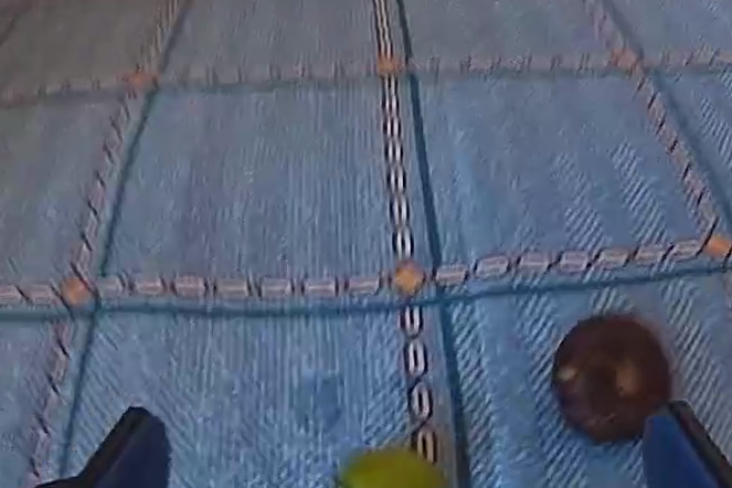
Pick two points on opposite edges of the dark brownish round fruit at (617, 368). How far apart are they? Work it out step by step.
Real size ≈ 4.0 cm
Edges: (568, 426), (651, 329)
Size in the image = √((651 - 568)² + (426 - 329)²) = 128 px
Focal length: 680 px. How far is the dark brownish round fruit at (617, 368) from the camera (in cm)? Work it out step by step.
Depth = focal length · real size / size in the image = 680 · 4.0 / 128 = 21.2 cm
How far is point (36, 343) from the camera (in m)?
0.22
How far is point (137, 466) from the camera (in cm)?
9.8
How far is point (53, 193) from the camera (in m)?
0.27
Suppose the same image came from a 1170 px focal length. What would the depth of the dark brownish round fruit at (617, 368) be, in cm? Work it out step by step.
Depth = focal length · real size / size in the image = 1170 · 4.0 / 128 = 36.6 cm
